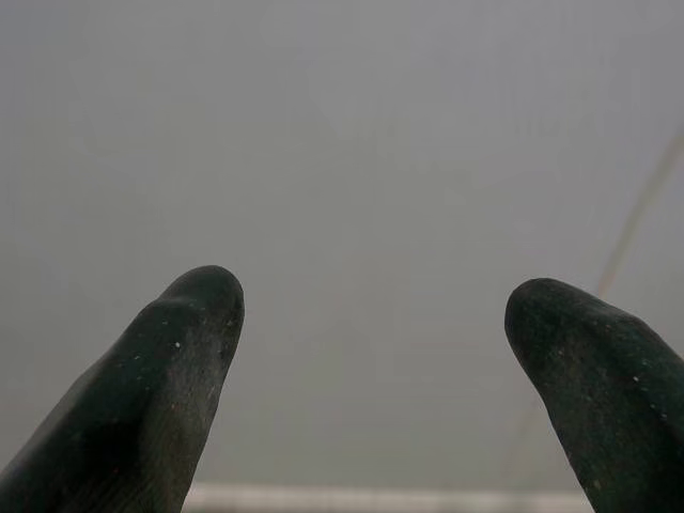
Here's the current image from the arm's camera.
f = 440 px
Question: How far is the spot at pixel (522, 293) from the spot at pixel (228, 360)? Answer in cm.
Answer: Roughly 7 cm in a straight line.

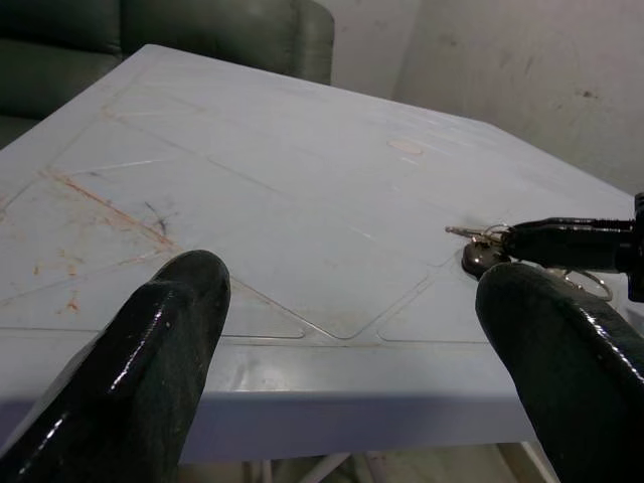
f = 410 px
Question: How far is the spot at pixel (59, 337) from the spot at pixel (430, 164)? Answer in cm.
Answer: Roughly 44 cm in a straight line.

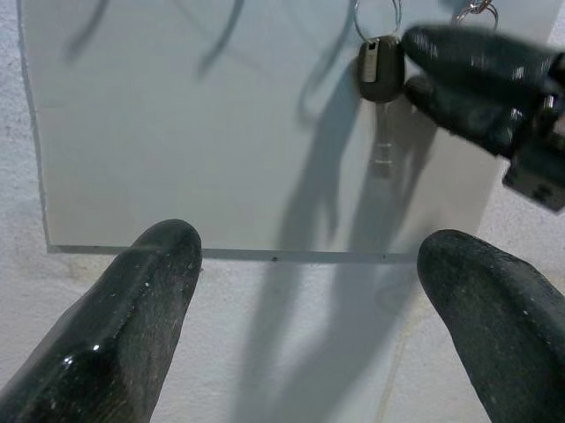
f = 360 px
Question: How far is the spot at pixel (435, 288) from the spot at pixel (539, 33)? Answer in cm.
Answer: Roughly 21 cm in a straight line.

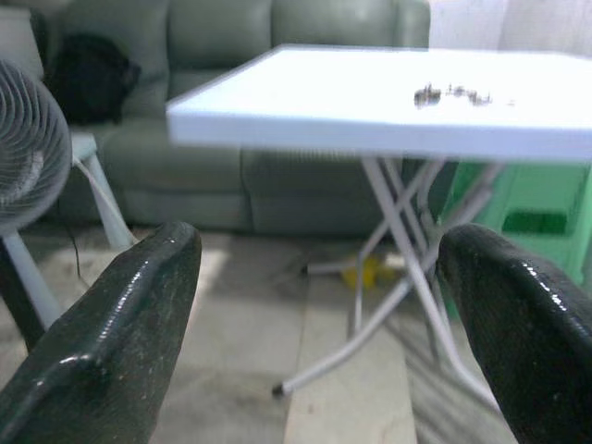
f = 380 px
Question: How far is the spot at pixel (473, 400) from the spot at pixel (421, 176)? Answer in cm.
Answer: Roughly 56 cm in a straight line.

